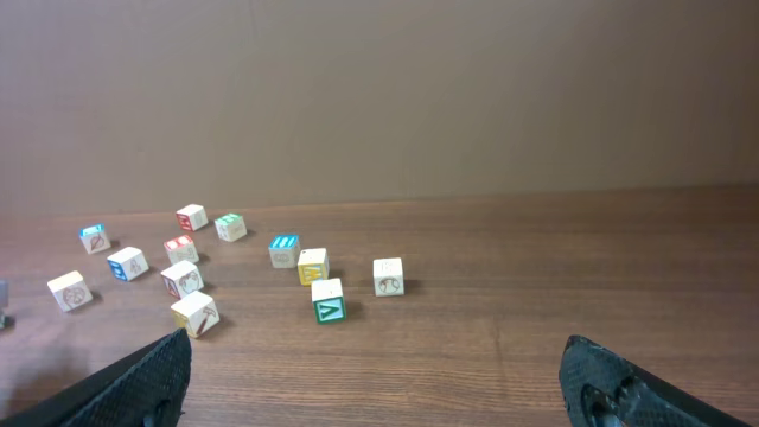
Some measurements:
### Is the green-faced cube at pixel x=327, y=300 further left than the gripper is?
yes

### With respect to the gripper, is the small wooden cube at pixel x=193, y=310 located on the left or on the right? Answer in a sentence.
For alignment with the small wooden cube at pixel x=193, y=310, the direction of travel is left.

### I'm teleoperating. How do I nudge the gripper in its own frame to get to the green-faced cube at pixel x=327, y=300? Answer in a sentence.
In the end effector's own frame, reaching the green-faced cube at pixel x=327, y=300 takes a move of 1.9 inches left, 6.3 inches down and 9.0 inches forward.

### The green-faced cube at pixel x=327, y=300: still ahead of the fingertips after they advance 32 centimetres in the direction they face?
no

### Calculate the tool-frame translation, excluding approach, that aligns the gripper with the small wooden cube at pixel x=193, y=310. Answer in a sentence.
Aligning the claw with the small wooden cube at pixel x=193, y=310 in the tool frame takes 7.0 inches left and 6.6 inches down.

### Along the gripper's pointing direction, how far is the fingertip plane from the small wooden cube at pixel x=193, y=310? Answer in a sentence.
The approach-axis offset between the TCP and the small wooden cube at pixel x=193, y=310 is 8.8 inches.

